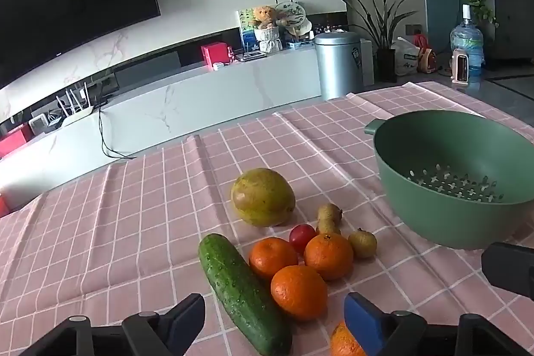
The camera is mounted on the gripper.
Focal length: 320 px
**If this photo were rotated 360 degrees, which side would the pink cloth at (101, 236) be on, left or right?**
left

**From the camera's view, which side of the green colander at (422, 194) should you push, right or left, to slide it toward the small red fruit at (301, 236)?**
right

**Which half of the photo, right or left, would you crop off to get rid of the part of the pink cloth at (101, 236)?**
left

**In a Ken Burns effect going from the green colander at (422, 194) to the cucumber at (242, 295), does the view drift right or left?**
left

